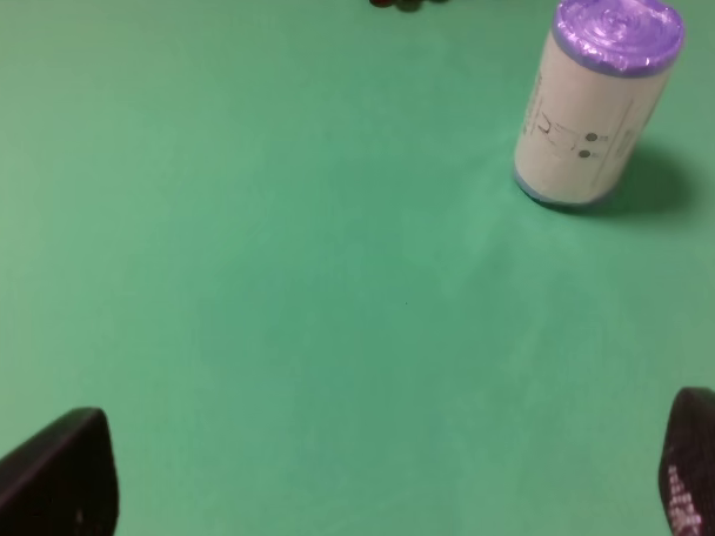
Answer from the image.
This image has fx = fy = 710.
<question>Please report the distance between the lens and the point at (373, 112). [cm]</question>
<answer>It's roughly 47.6 cm from the lens.</answer>
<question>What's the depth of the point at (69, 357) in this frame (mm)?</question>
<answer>365 mm.</answer>
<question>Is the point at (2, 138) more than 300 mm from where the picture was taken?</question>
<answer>Yes</answer>
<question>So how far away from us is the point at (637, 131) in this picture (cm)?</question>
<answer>I'd estimate 37.3 cm.</answer>
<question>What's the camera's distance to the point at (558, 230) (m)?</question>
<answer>Estimated at 0.420 m.</answer>
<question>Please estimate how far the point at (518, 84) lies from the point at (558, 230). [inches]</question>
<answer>Roughly 5.1 in in a straight line.</answer>
